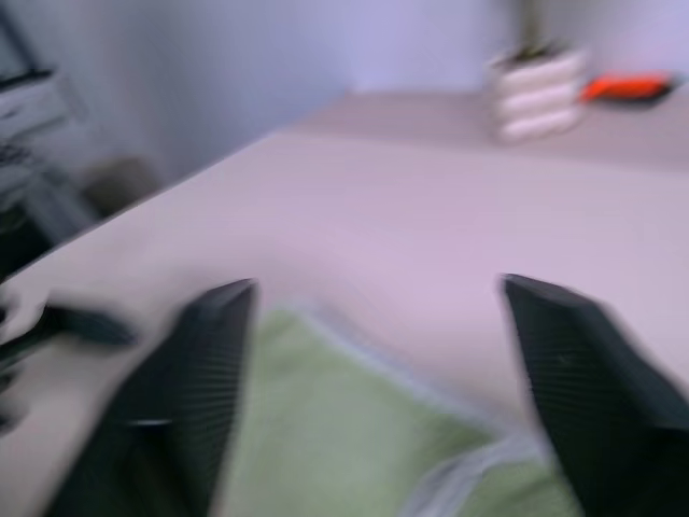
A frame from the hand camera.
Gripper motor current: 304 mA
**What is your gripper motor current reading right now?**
304 mA

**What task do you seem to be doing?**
Probably folding or picking up a cloth

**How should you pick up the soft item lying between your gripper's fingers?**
Pinch an edge or raised fold of the cloth gently and lift it slowly so it doesn't slip.

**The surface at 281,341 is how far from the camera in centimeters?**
roughly 27.3 cm

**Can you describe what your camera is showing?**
A blurry view past two dark gripper fingers shows a green cloth with a pale grey border on a light tabletop, with a ridged white pot and an orange-and-black object near the back.

